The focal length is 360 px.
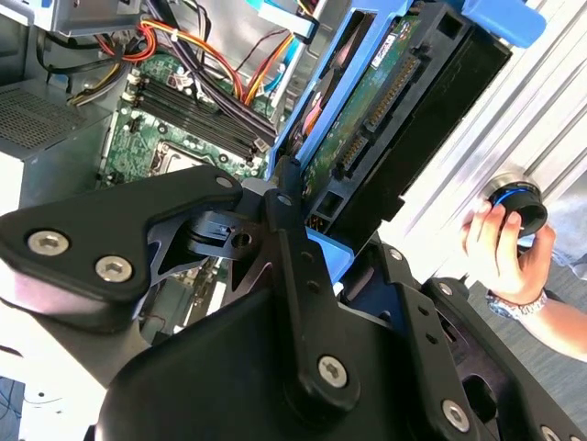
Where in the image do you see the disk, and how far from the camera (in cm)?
(367, 137), 10.9 cm

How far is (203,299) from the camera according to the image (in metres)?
0.46

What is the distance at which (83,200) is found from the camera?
0.254 ft

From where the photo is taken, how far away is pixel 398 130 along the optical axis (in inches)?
4.16

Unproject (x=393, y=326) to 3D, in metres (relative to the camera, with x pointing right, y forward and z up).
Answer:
(0.026, 0.093, -0.028)

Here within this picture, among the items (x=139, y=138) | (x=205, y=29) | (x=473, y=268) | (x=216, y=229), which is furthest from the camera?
(x=473, y=268)

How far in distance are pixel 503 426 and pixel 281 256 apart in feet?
0.21

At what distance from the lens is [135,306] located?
2.60 inches

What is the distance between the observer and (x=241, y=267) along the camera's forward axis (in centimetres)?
11.7

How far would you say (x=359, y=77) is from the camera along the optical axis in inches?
5.04

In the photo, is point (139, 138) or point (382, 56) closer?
point (382, 56)

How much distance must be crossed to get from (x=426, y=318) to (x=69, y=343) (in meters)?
0.08

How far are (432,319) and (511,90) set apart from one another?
393mm

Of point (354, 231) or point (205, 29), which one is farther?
point (205, 29)

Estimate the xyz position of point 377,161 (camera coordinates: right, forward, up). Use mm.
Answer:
(26, 111, 17)

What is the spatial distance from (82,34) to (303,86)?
0.21 metres

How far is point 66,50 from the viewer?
377 mm

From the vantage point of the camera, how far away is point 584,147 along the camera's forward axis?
0.41m
